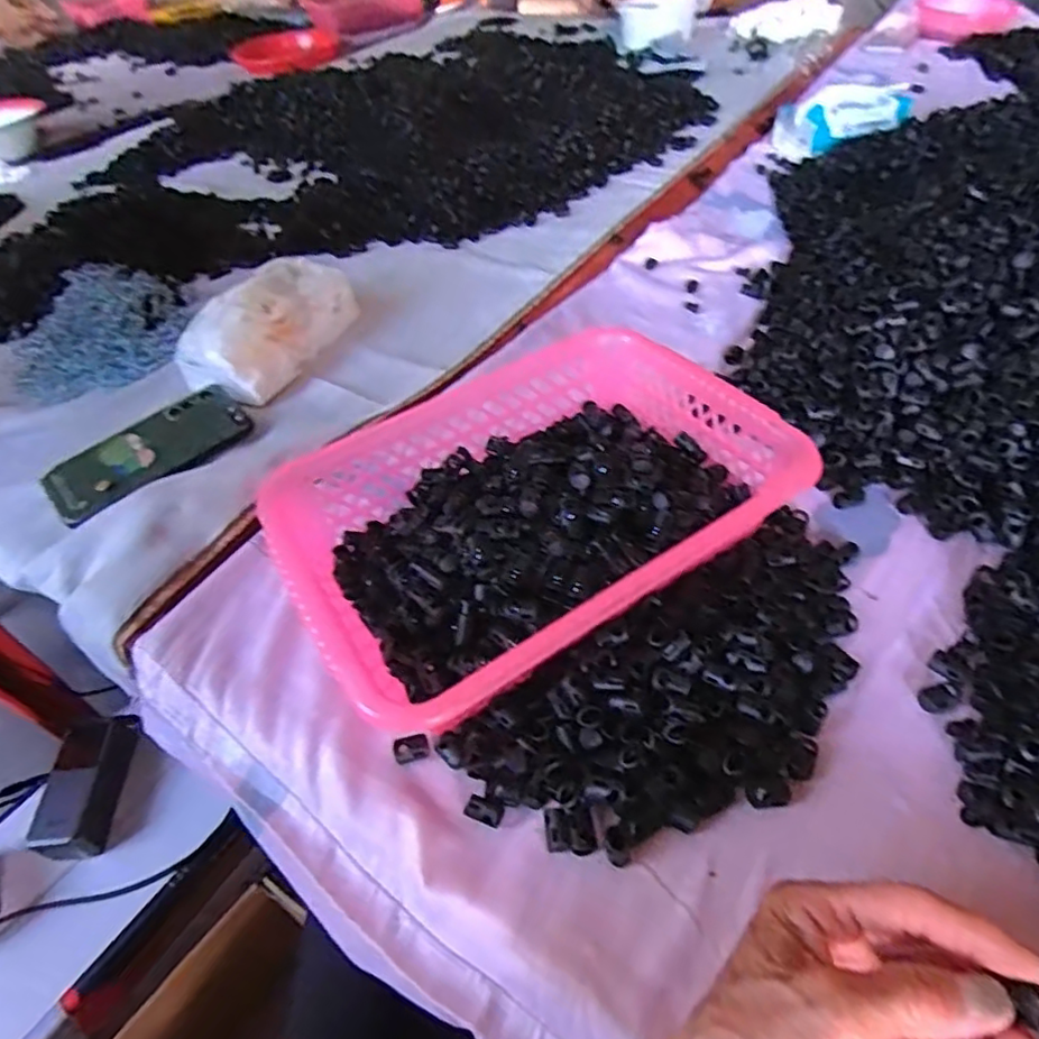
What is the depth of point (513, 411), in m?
0.403
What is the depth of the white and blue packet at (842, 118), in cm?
89.4
